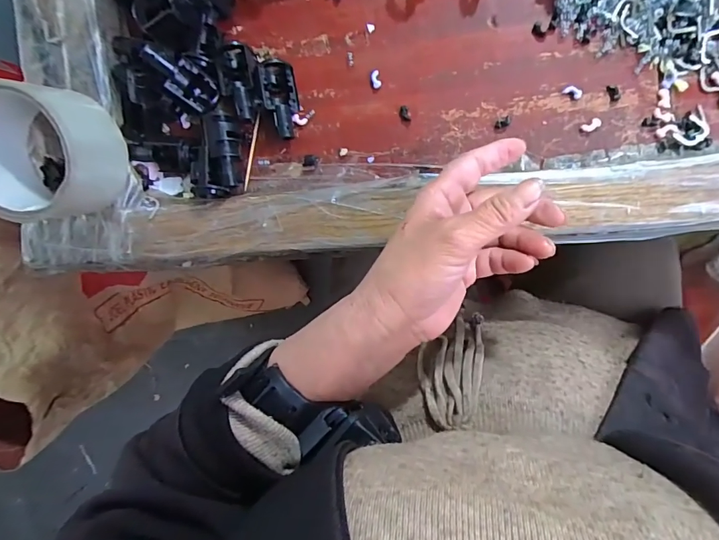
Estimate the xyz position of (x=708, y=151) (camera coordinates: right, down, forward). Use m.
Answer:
(0.225, -0.076, 0.250)

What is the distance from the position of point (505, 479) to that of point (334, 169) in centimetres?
23.0

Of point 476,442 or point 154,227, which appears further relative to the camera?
point 154,227

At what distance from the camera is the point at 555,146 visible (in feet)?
0.90

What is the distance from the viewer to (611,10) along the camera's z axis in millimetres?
256

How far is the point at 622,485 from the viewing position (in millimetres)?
148

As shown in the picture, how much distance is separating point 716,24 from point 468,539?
32.0cm

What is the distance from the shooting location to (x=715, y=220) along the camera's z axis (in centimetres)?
24.1

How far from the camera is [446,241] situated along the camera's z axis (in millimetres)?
193

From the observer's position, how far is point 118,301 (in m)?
0.78

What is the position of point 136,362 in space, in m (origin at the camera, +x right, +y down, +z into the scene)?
(-0.408, 0.171, 0.800)

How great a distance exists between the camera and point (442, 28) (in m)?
0.29

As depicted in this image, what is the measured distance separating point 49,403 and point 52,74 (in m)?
0.39

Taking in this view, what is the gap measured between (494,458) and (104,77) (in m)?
0.36

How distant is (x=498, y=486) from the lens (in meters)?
0.15

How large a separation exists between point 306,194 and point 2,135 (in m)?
0.22

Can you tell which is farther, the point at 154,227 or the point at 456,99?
the point at 154,227

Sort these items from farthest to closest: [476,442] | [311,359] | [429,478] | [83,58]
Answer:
[83,58]
[311,359]
[476,442]
[429,478]

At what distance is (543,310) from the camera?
34.0 cm

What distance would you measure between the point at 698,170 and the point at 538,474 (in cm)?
21.8

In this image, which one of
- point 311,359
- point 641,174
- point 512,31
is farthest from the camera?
point 512,31

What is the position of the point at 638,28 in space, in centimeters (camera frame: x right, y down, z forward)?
(17.9, -15.5, 25.3)

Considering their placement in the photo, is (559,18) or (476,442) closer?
(476,442)
